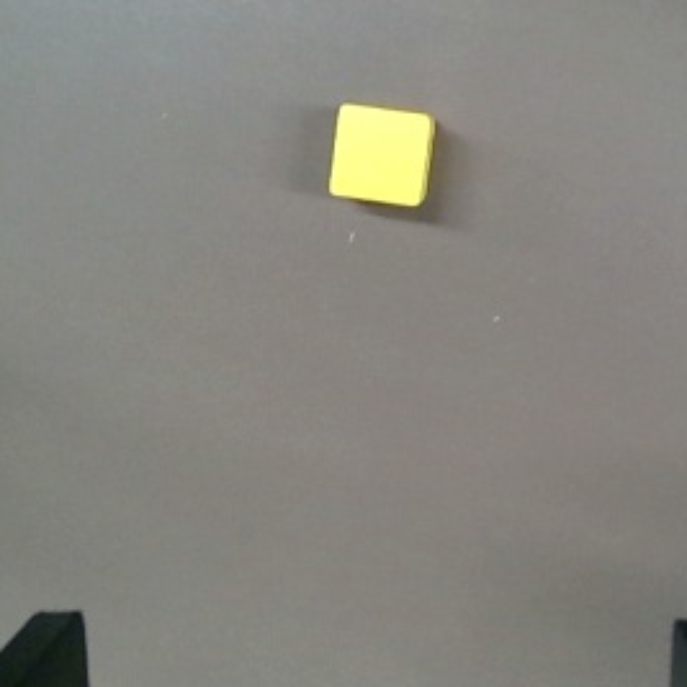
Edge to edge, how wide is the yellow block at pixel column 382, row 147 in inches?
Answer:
2.0
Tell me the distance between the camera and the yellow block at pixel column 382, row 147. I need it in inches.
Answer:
21.0
